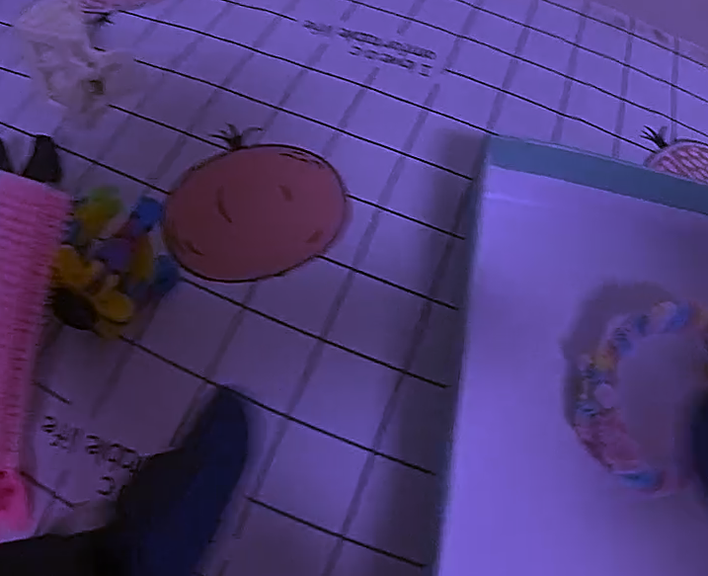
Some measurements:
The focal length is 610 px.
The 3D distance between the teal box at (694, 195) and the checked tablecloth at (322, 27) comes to 19.0 centimetres.
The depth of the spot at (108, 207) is 18.4 centimetres.
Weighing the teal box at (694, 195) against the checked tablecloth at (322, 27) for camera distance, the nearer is the teal box.
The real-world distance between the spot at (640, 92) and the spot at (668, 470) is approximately 19.7 centimetres.
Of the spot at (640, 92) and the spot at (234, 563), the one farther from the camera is the spot at (640, 92).
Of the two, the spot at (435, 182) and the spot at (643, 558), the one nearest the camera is the spot at (643, 558).
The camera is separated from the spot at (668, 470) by 17.1 centimetres.
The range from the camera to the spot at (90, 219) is 17.9 centimetres.
